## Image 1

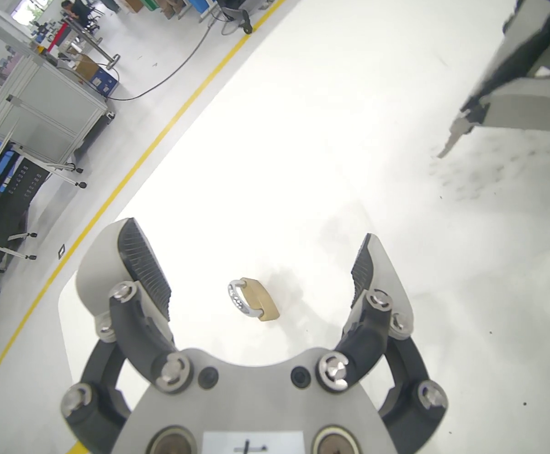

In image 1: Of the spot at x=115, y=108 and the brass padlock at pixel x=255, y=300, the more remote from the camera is the spot at x=115, y=108.
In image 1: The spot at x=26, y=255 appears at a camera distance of 81.6 in.
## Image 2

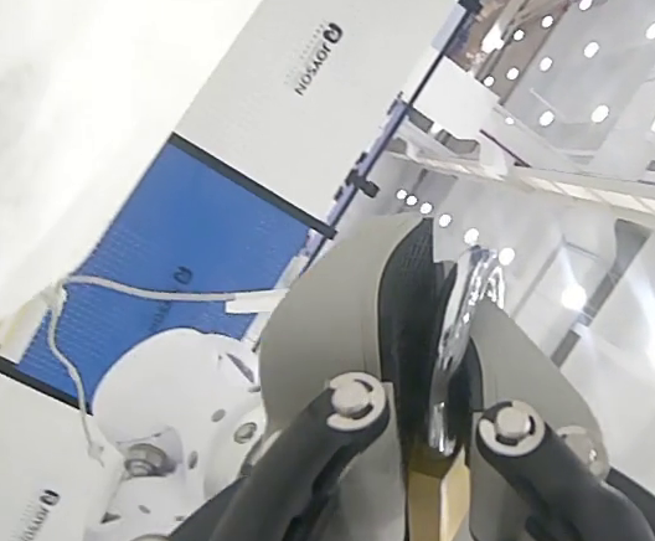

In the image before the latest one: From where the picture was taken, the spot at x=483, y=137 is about 7.6 in away.
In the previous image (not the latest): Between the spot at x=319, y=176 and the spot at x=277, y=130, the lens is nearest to the spot at x=319, y=176.
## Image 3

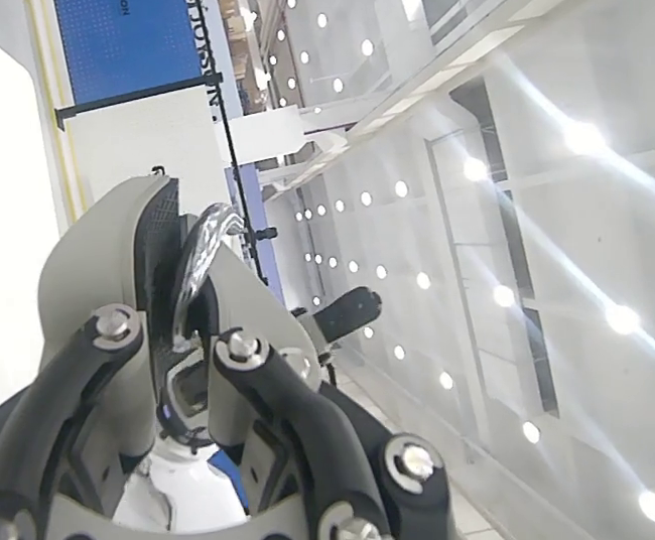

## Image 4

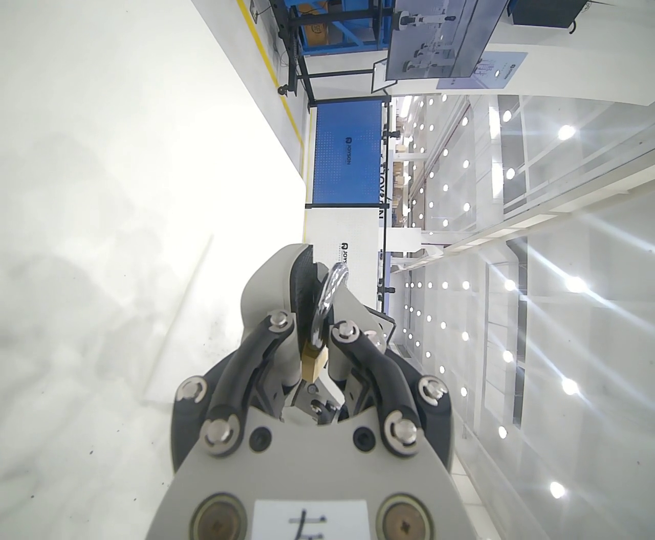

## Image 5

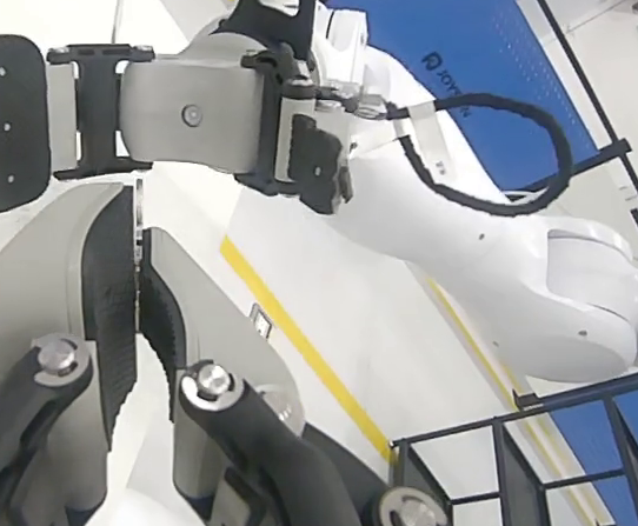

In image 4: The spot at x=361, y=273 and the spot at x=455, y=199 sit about 179.0 in from each other.
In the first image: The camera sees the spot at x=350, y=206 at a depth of 8.8 in.
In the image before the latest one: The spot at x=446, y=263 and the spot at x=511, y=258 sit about 66.9 in from each other.
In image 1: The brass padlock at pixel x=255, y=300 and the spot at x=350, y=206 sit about 5.1 in from each other.
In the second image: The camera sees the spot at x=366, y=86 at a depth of 126.4 in.
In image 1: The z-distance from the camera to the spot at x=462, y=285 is 6.7 in.
